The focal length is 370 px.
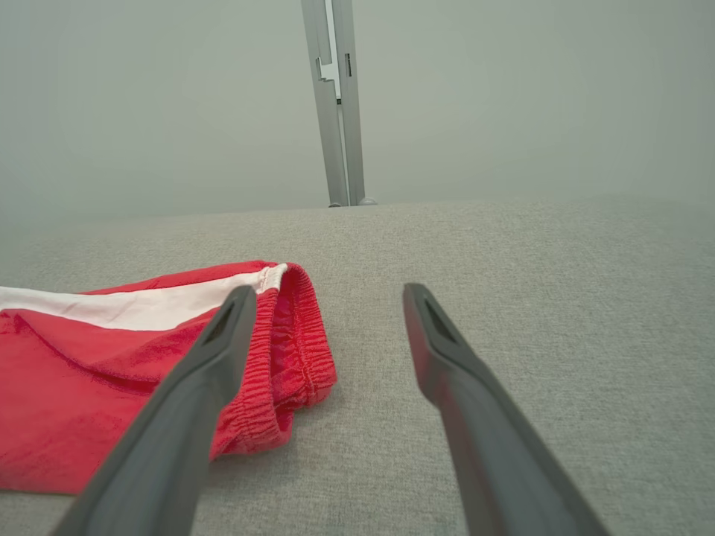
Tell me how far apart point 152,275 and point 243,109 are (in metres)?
0.447

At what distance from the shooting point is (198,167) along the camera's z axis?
735 mm

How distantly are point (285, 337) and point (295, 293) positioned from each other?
0.099 ft

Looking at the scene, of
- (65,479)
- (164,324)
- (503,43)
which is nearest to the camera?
(65,479)

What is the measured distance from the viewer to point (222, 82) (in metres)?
0.637

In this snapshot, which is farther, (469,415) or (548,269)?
(548,269)

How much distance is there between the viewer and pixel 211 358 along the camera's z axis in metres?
0.078

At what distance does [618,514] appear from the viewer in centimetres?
16.7

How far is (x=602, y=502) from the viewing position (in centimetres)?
17.1

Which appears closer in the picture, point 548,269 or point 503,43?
point 548,269

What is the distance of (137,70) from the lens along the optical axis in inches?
24.91

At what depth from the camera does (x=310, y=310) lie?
8.67 inches

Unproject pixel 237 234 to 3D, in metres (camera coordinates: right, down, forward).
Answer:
(-0.134, -0.038, 0.398)

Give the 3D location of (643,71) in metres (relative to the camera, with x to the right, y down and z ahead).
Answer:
(0.431, -0.298, 0.584)

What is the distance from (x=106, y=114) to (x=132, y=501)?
0.866 metres

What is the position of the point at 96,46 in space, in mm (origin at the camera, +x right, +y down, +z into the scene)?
(-480, -412, 612)

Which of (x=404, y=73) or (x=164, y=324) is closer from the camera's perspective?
(x=164, y=324)

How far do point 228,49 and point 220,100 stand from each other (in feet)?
0.288

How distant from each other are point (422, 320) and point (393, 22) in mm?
628

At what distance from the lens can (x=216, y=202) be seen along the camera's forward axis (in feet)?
2.551

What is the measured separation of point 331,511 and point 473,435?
13.7cm

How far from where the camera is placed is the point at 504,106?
0.634 m

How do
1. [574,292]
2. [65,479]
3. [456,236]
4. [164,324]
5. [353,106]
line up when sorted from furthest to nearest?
[353,106] → [456,236] → [574,292] → [164,324] → [65,479]
